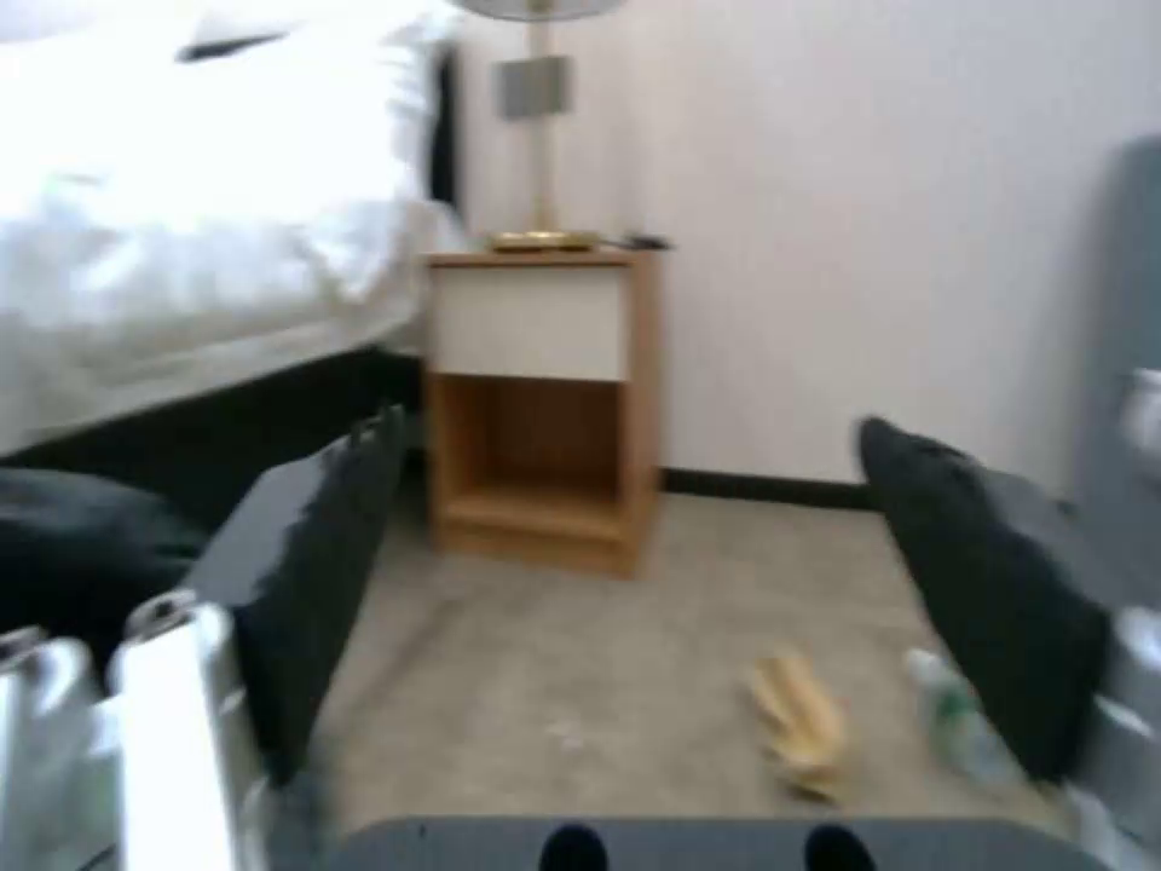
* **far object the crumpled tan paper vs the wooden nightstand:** the wooden nightstand
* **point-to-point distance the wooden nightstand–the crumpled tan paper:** 845 mm
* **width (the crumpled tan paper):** 105 mm
